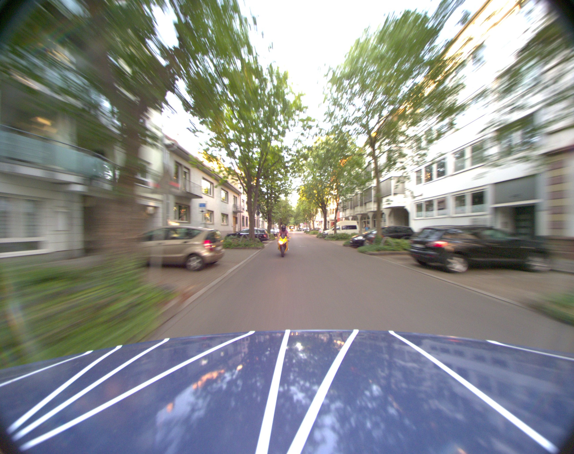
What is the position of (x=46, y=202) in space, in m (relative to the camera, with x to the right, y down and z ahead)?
(-8.76, -0.96, 7.30)

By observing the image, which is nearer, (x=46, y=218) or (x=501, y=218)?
(x=46, y=218)

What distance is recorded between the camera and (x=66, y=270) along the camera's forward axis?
6.67 meters

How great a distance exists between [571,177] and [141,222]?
2171 cm

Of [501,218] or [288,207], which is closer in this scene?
[501,218]

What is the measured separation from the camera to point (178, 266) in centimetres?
839

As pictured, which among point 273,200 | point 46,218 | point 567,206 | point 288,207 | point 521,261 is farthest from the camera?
point 288,207

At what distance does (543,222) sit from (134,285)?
14832mm

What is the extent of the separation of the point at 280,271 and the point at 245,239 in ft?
28.9

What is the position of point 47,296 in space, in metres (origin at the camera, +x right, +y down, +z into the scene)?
(-3.56, 0.99, 2.98)

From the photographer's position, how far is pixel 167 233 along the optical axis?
285 inches

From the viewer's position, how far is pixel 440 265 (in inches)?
267

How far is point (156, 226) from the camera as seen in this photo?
14.6 ft

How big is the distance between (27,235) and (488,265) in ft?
50.9

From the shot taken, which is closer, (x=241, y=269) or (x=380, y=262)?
(x=241, y=269)

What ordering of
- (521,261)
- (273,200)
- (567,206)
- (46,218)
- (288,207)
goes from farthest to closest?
(288,207) → (273,200) → (567,206) → (46,218) → (521,261)

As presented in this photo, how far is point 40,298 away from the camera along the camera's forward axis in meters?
2.55

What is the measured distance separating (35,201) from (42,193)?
326mm

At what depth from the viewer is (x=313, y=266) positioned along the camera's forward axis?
8448mm

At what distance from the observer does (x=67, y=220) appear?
313 inches

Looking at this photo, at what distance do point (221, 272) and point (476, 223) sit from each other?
1460 centimetres

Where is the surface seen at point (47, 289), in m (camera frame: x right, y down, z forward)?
(-3.58, 0.89, 3.00)

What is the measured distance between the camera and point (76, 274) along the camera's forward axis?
6174mm
